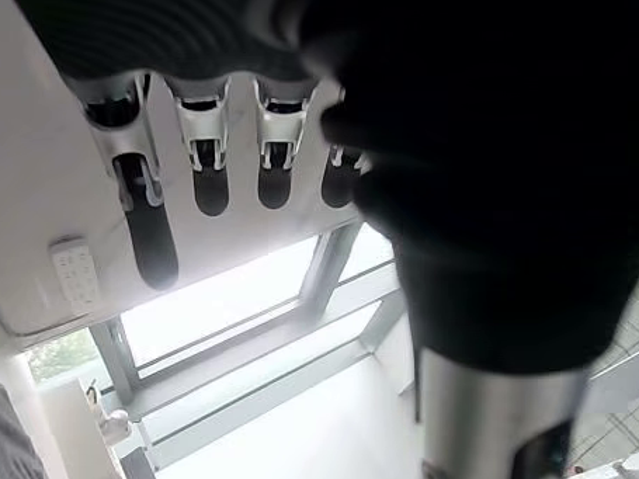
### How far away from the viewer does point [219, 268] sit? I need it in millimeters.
1125 mm

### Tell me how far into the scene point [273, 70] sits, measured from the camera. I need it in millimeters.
80 mm

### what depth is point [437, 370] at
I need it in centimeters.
6.4 cm

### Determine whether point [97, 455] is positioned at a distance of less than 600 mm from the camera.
No

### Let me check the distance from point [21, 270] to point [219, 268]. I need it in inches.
18.0 in

